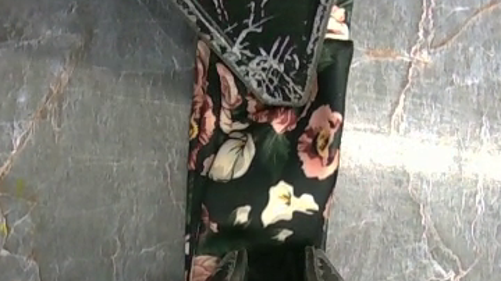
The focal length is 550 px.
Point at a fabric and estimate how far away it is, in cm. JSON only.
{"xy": [265, 162], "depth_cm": 14.3}
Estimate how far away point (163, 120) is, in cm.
16.0
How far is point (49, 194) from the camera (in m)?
0.156
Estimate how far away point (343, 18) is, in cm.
15.1
